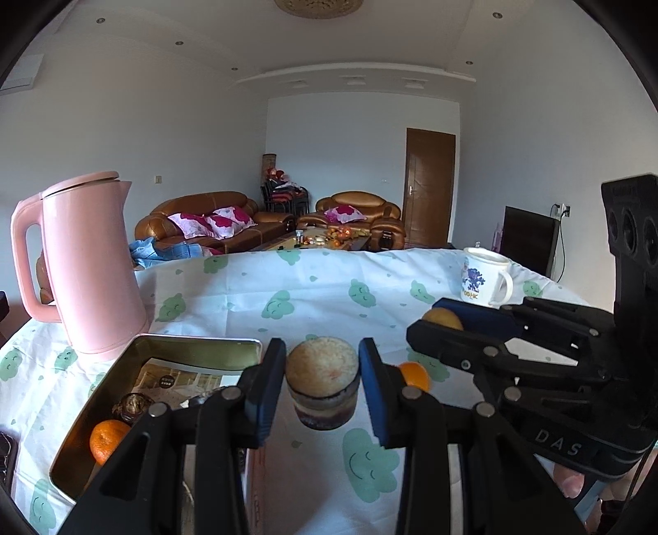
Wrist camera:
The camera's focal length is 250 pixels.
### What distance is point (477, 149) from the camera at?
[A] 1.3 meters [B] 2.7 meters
B

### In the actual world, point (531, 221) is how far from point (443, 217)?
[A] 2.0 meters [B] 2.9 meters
B

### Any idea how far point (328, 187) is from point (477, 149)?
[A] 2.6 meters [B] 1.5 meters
A

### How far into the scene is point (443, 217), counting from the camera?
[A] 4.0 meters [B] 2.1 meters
A

